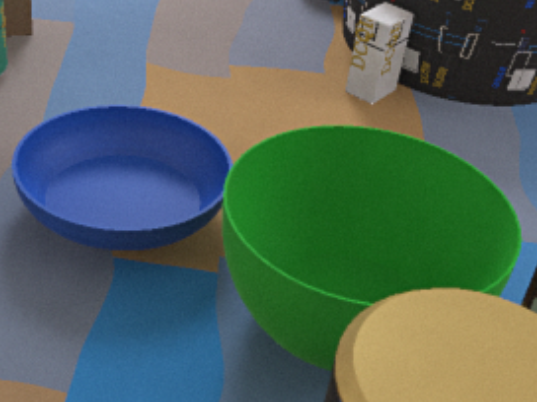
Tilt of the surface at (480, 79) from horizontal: 83 degrees
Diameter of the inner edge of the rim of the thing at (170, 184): 4 inches
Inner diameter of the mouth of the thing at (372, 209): 5 inches
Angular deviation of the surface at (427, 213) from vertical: 20 degrees
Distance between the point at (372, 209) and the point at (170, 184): 4 inches
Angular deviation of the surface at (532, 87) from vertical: 7 degrees
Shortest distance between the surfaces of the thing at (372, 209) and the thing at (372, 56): 5 inches
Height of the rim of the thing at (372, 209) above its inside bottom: 2 inches
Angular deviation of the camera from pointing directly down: 54 degrees
